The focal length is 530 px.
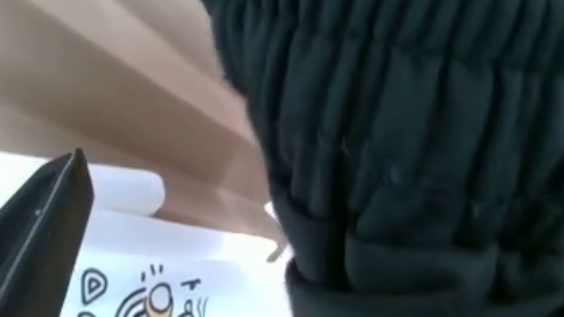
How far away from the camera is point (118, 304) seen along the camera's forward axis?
1.683 feet

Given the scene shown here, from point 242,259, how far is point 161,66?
1.017ft

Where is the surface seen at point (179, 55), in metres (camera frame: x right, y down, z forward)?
(-0.180, -0.182, 0.919)

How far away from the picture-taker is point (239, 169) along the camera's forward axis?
1.069m

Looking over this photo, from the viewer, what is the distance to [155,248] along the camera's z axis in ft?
1.933

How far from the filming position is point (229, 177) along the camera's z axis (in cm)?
106.9

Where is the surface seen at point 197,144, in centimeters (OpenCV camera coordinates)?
(-14.9, -2.6, 91.7)

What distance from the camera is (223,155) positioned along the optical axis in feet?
3.251

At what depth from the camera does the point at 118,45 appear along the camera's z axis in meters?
0.653

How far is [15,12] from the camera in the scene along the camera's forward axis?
0.531 meters

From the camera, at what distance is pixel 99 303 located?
1.599ft

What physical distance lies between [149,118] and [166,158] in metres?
0.128

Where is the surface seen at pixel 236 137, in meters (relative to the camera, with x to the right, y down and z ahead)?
(-0.086, -0.040, 0.975)

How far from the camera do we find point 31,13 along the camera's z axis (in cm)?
54.3
